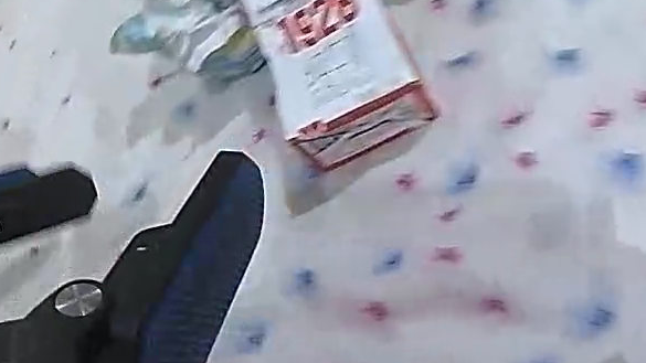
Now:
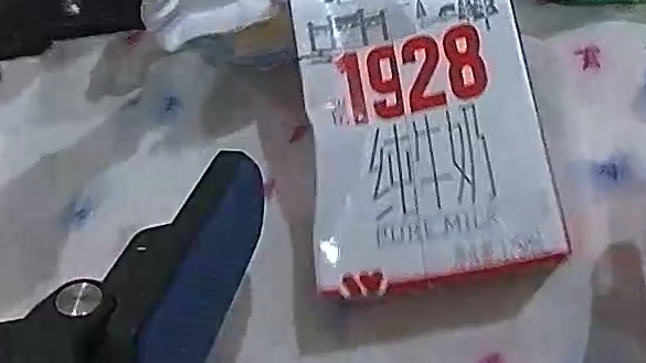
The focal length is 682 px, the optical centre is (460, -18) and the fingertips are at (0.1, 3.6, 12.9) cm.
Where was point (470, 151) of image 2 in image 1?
[355, 47]
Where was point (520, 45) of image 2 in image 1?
out of view
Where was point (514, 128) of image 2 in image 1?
[377, 30]
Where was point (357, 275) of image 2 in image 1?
[307, 126]
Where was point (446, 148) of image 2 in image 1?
[343, 50]
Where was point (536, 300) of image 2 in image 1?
[425, 139]
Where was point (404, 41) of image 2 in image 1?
[311, 4]
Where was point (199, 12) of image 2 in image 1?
[201, 43]
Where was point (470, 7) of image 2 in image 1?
out of view
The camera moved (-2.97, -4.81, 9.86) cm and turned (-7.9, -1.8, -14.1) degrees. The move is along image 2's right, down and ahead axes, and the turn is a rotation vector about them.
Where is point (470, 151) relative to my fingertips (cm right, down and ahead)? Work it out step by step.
Match in image 1: (355, 47)
Lens distortion: small
Without the rotation = (355, 47) rotated by (7.9, 1.8, 14.1) degrees = (376, -71)
Shift in y = -71 - 151 = -222 px
Pixels from centre = -71 - (-18) = -53 px
Depth = (focal length · move down - pixels from centre · move ahead) / shift = (682 · (-4.81) - (-53) · 9.86) / (-222) = (-3280.42 - (-522.58)) / (-222) = -2757.84 / (-222) = 12.4 cm
Right of the camera = (x - centre x) · depth / focal length = (470 - 460) · 12.4 / 682 = 0.2 cm
Down from the camera = (y - centre y) · depth / focal length = (151 - (-18)) · 12.4 / 682 = 3.1 cm
Offset = (right, down, depth) - fingertips = (0.2, 3.1, 12.4) - (0.1, 3.6, 12.9) = (0.1, -0.5, -0.5) cm
Would closing now pinch that exact spot? yes
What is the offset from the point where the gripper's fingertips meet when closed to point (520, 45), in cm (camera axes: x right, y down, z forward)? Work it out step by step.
Match in image 1: out of view, so can't triangulate
Depth by eye ≈ 13.2 cm
Right of the camera = (x - centre x) · depth / focal length = (520 - 460) · 13.2 / 682 = 1.2 cm
Down from the camera = (y - centre y) · depth / focal length = (45 - (-18)) · 13.2 / 682 = 1.2 cm
Offset = (right, down, depth) - fingertips = (1.2, 1.2, 13.2) - (0.1, 3.6, 12.9) = (1.1, -2.4, 0.3) cm
Would closing now pinch that exact spot? no
